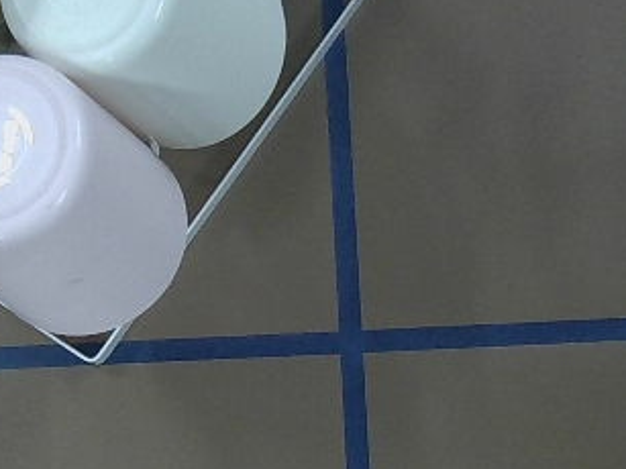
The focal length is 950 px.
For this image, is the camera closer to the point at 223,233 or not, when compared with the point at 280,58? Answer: no
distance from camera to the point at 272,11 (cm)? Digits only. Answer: 33.2
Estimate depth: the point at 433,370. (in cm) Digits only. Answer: 41.1
